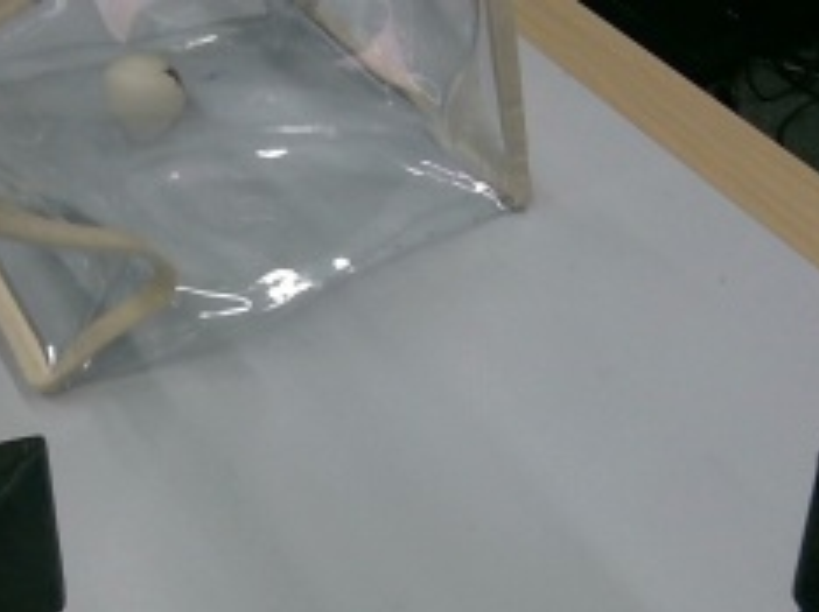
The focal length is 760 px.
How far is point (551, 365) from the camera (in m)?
0.32
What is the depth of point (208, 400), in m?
0.30
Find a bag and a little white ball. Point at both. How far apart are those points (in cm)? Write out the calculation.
Bag: pixel (176, 159), depth ≈ 38.1 cm
Little white ball: pixel (145, 96), depth ≈ 40.3 cm
Difference across the image ≈ 4.7 cm
Depth difference = 40.3 - 38.1 = 2.2 cm
Straight-line distance = √(difference across the image² + depth difference²) = √(4.7² + 2.2²) = 5.2 cm
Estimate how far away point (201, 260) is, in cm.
34.3
